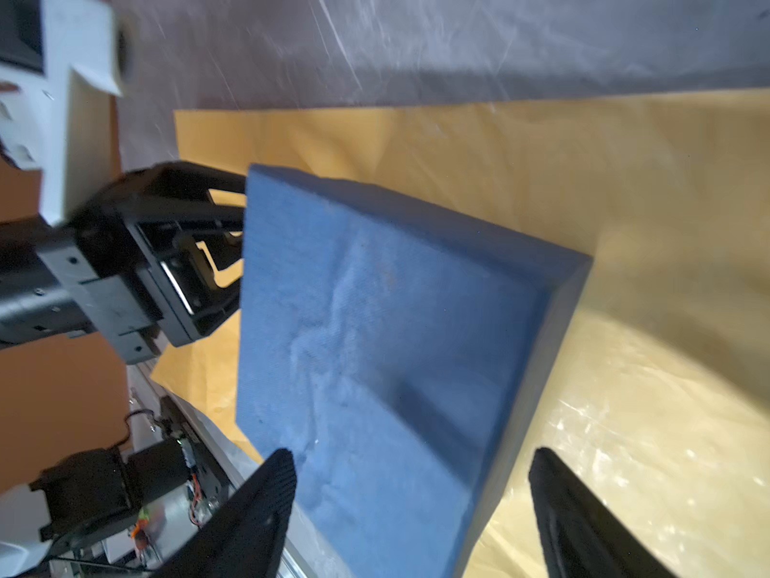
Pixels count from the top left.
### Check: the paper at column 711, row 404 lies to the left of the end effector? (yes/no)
No.

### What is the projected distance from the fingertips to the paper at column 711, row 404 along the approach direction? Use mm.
23

